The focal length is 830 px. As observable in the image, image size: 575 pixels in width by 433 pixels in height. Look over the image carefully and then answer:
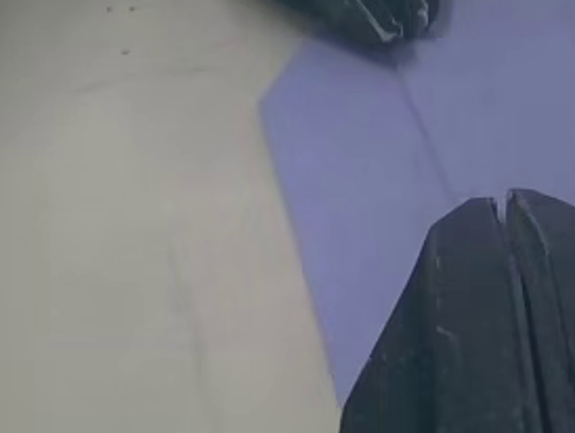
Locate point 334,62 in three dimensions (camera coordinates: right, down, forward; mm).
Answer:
(7, -23, 124)

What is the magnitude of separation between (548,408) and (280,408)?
0.046m

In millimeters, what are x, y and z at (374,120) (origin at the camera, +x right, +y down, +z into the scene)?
(13, -14, 118)

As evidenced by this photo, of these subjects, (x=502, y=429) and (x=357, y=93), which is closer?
(x=502, y=429)

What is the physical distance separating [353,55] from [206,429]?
57mm

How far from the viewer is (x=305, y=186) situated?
0.116 m

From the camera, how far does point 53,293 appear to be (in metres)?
0.118

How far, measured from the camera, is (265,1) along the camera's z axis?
0.133 m

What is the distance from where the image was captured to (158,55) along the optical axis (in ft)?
0.437

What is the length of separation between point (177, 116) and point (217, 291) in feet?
0.097

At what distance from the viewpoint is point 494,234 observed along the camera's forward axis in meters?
0.079

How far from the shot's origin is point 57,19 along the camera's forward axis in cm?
14.4

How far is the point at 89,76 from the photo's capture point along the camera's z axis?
13.5cm

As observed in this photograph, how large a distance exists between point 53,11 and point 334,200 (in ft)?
0.212

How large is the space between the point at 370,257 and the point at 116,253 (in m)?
0.035

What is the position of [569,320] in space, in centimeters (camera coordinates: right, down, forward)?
(2.3, 0.9, 6.6)

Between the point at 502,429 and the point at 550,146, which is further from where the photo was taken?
the point at 550,146

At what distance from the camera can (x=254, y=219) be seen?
11.5 cm

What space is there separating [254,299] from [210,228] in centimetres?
1.3

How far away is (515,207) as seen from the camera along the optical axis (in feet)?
0.279
